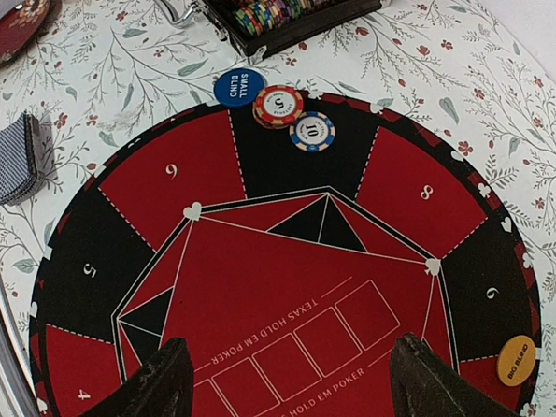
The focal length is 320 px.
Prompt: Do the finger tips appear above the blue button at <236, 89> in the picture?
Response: no

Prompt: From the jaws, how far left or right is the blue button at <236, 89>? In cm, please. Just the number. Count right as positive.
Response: -4.8

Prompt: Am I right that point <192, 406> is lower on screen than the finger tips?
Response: yes

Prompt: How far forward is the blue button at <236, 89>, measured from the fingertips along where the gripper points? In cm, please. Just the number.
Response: 23.9

